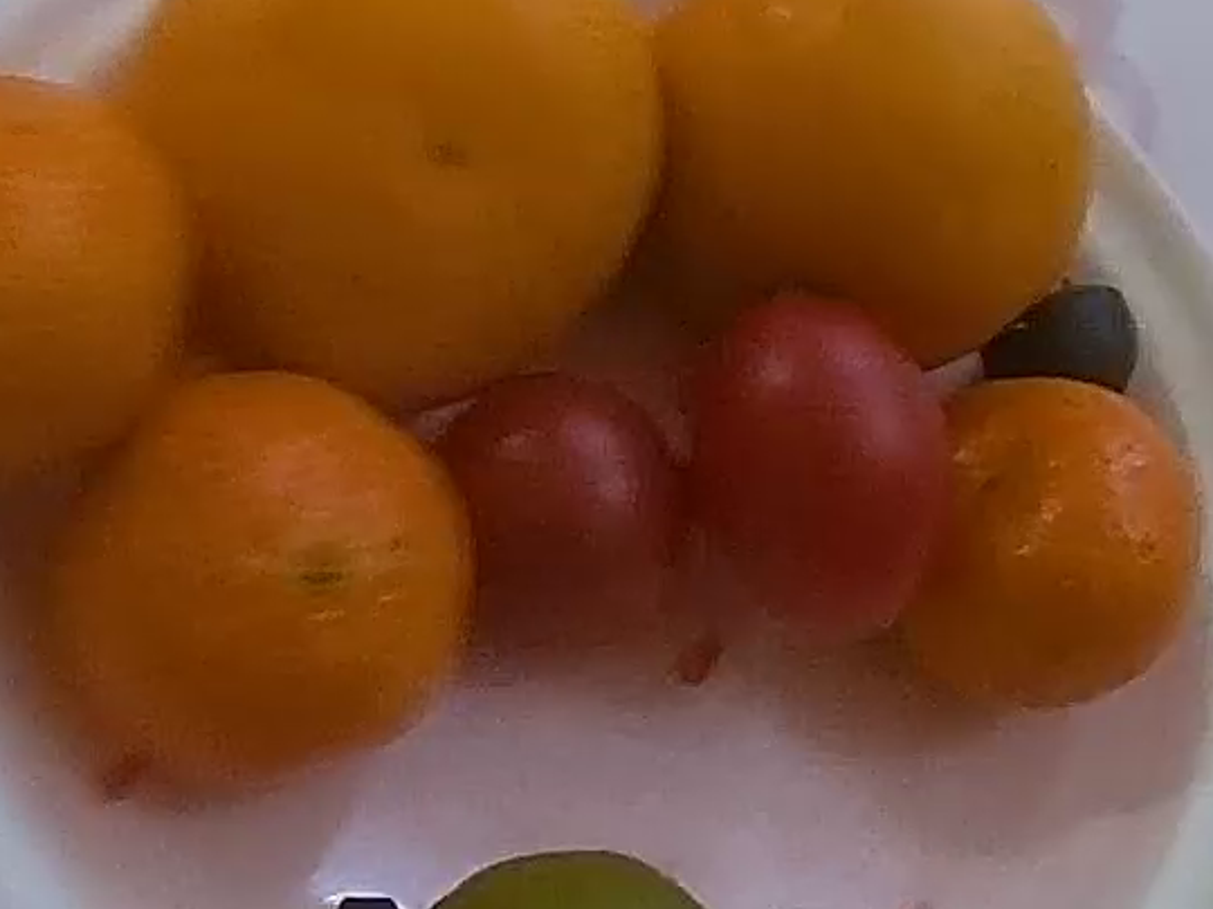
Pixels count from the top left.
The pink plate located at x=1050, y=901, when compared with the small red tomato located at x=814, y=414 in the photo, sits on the right.
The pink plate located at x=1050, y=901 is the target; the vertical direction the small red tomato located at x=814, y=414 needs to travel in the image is down.
